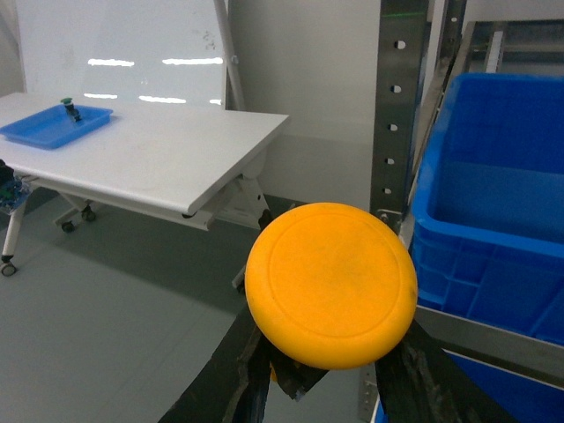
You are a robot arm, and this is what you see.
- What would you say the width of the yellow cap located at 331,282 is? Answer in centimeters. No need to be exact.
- It measures about 4cm.
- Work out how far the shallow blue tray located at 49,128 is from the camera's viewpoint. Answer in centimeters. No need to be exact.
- The depth is 121cm.
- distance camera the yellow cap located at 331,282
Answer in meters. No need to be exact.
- Roughly 0.07m from the viewpoint.
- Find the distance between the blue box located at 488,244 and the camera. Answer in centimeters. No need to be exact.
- The blue box located at 488,244 sits about 33cm away.
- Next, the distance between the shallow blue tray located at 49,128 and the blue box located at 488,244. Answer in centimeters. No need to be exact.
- 138cm
